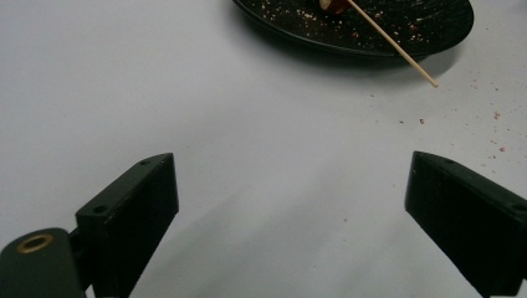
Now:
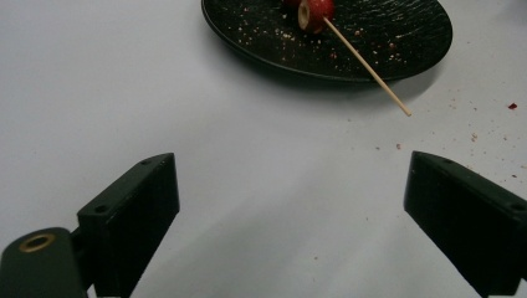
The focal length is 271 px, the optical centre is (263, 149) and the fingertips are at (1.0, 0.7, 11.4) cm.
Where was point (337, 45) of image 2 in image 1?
[359, 26]
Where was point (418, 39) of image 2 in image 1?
[439, 21]
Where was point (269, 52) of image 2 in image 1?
[292, 28]
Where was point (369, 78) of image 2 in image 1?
[394, 53]
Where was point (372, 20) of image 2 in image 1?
[391, 5]
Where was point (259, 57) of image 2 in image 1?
[282, 30]
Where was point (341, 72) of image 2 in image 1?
[364, 48]
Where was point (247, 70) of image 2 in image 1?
[269, 47]
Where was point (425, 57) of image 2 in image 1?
[447, 37]
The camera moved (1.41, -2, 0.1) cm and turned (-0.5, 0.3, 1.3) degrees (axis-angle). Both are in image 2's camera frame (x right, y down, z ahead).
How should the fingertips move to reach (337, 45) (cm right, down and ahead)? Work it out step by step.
In image 1: (359, 26)
Lens distortion: small
Corrected for the turn = (359, 26) rotated by (0.5, -0.3, -1.3) degrees = (355, 21)
Disparity in y = 21 - 45 = -24 px
Pixels from centre = 21 - 149 = -128 px
Depth = (focal length * move down - pixels from centre * move ahead) / disparity = (271 * (-2) - (-128) * 0.1) / (-24) = (-542 - (-12.8)) / (-24) = -529.2 / (-24) = 22.1 cm
Right of the camera = (x - centre x) * depth / focal length = (337 - 263) * 22.1 / 271 = 6.0 cm
Down from the camera = (y - centre y) * depth / focal length = (45 - 149) * 22.1 / 271 = -8.5 cm
From the fingertips = (right, down, depth) - fingertips = (6.0, -8.5, 22.1) - (1.0, 0.7, 11.4) = (5.0, -9.2, 10.7) cm
Between the fingers? no
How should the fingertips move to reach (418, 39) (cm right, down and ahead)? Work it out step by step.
In image 1: (439, 21)
Lens distortion: small
Corrected for the turn = (439, 21) rotated by (0.5, -0.3, -1.3) degrees = (435, 15)
Disparity in y = 15 - 39 = -24 px
Pixels from centre = 15 - 149 = -134 px
Depth = (focal length * move down - pixels from centre * move ahead) / disparity = (271 * (-2) - (-134) * 0.1) / (-24) = (-542 - (-13.4)) / (-24) = -528.6 / (-24) = 22.0 cm
Right of the camera ~ 12.7 cm
Down from the camera ~ -9.1 cm
From the fingertips = (right, down, depth) - fingertips = (12.7, -9.1, 22.0) - (1.0, 0.7, 11.4) = (11.7, -9.8, 10.6) cm
Between the fingers? no
